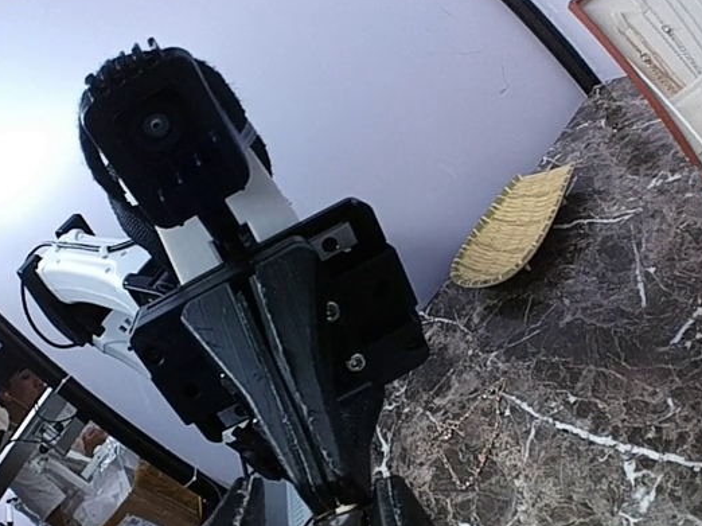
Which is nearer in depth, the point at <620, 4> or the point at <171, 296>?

The point at <171, 296>.

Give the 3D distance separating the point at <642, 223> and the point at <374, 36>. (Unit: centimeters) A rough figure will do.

49 centimeters.

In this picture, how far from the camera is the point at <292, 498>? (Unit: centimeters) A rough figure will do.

58 centimeters.

